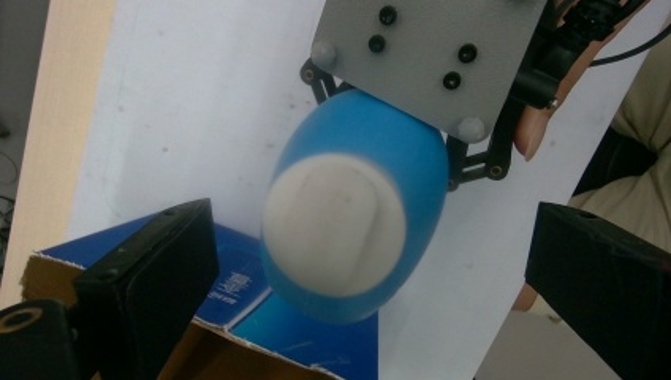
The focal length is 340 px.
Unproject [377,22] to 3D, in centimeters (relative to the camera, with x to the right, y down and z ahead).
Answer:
(1.4, -5.8, 11.8)

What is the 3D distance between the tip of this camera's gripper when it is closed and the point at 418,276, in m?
0.289

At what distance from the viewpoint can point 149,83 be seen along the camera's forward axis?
1.201 ft

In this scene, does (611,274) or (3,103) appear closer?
(611,274)

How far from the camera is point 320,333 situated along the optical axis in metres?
0.251

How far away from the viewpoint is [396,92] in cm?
12.4

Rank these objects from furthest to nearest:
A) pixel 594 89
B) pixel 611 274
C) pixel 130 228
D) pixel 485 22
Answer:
pixel 594 89, pixel 130 228, pixel 485 22, pixel 611 274

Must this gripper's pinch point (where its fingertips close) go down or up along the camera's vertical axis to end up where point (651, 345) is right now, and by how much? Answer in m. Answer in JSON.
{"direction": "down", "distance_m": 0.021}

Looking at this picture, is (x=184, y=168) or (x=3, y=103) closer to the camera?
(x=184, y=168)

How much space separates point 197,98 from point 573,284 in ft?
1.211

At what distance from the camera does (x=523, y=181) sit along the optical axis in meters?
0.347

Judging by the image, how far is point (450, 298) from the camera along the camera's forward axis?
380 millimetres

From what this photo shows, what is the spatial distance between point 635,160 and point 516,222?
0.345 meters

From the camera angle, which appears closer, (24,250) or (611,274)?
(611,274)

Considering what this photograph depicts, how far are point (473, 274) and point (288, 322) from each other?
220 mm

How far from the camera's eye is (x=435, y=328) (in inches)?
15.28

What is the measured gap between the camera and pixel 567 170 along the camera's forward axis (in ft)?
1.121

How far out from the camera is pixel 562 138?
33.6cm

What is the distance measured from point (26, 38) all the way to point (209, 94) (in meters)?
1.358

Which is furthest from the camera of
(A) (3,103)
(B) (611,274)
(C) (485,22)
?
(A) (3,103)

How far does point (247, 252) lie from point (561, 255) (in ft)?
0.973

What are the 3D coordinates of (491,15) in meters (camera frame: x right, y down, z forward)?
(0.050, -0.057, 0.110)

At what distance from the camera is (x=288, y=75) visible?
0.350 metres

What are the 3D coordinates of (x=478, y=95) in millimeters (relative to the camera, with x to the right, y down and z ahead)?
(49, -33, 118)

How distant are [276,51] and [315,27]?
0.046 metres

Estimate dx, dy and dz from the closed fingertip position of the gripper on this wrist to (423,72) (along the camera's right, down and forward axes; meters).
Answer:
(0.021, -0.049, 0.006)

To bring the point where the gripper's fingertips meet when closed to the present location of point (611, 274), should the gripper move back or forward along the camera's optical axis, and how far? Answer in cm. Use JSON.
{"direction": "back", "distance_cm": 4.4}
